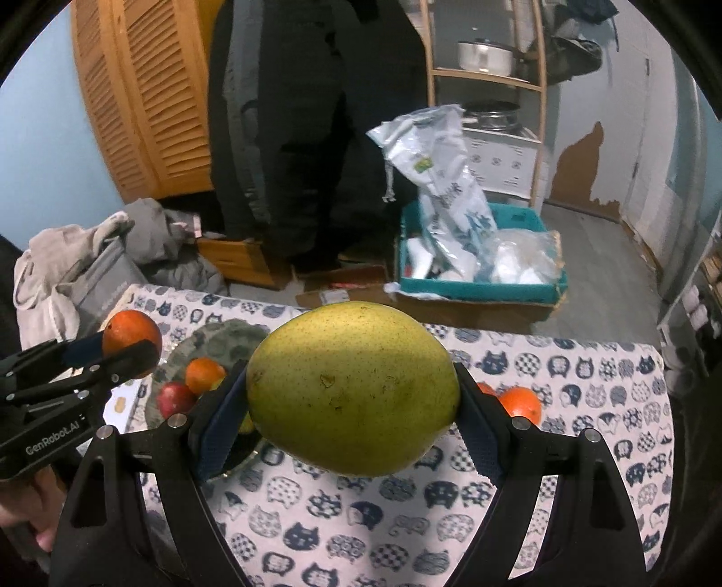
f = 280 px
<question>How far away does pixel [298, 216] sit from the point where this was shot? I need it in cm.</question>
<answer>58.7cm</answer>
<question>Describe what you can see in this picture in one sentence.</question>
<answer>A gripper holds a large yellow-green fruit above a table with a cat-patterned cloth, with more fruit, another gripper, a teal crate, dark hanging clothes and a shelf of pots beyond it.</answer>
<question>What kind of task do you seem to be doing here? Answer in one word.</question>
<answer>Sorting</answer>
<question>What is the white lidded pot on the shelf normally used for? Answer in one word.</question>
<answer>Cooking</answer>
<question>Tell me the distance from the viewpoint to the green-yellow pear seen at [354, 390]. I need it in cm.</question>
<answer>8.3cm</answer>
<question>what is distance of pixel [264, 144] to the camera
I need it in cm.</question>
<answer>47.8cm</answer>
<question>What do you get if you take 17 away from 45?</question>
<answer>It's 28.</answer>
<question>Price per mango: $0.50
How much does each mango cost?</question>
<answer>Each mango costs $0.50.</answer>
